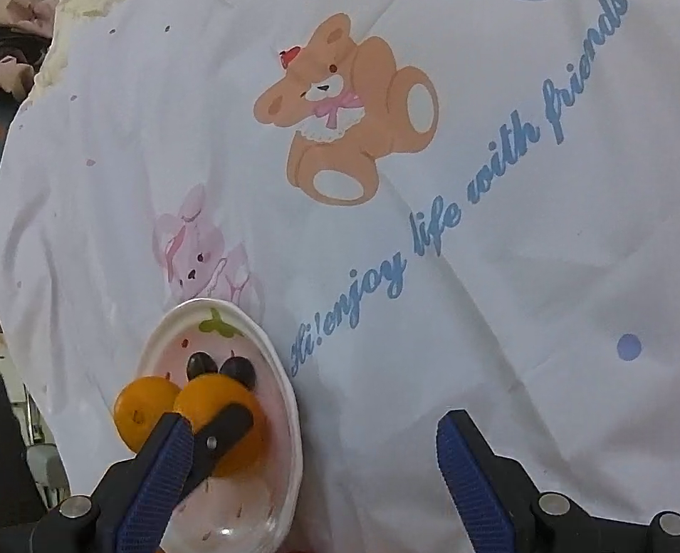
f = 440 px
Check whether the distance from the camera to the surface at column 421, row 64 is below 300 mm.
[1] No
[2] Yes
2

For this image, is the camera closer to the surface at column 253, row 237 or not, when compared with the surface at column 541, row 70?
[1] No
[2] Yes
1

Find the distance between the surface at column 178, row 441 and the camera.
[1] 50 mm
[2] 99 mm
2

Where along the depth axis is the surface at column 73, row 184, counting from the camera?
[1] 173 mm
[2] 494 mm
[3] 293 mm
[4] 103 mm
2

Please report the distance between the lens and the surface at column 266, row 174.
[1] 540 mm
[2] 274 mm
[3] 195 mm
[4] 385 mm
2

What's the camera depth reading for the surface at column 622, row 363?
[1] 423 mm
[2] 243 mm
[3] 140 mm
3

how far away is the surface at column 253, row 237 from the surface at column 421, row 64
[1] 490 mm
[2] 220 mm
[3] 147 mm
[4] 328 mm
3

